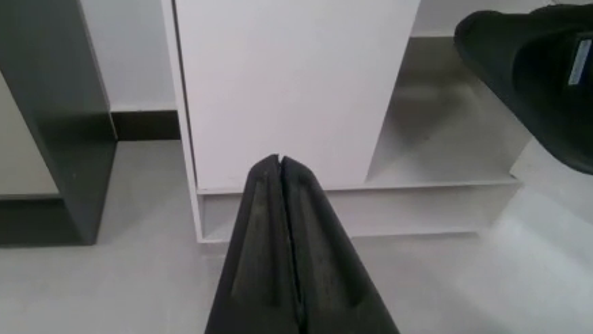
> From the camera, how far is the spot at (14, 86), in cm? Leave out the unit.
45.8
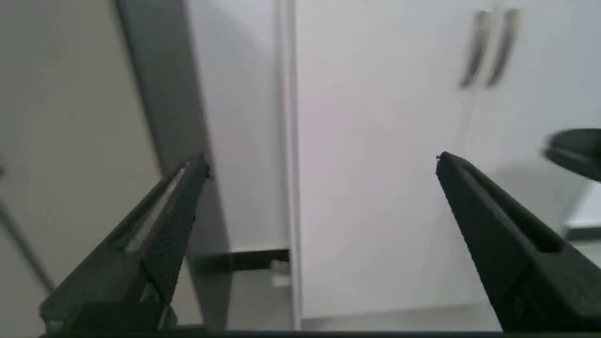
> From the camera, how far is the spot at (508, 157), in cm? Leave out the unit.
47.9
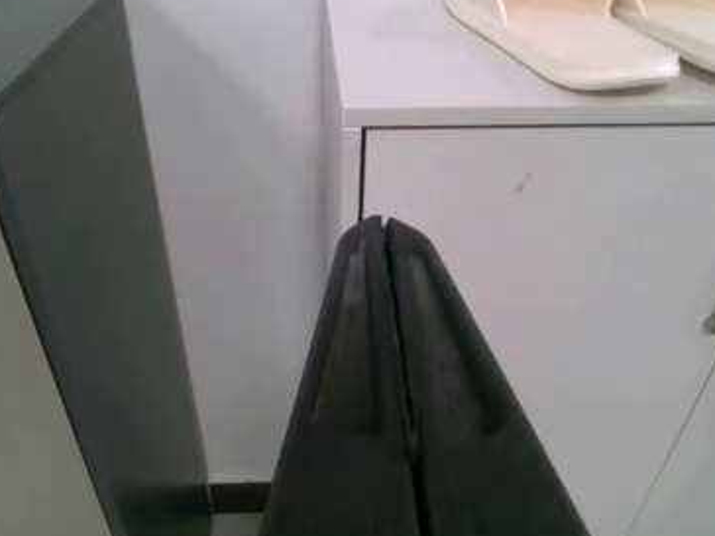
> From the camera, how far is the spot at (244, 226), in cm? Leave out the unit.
65.6
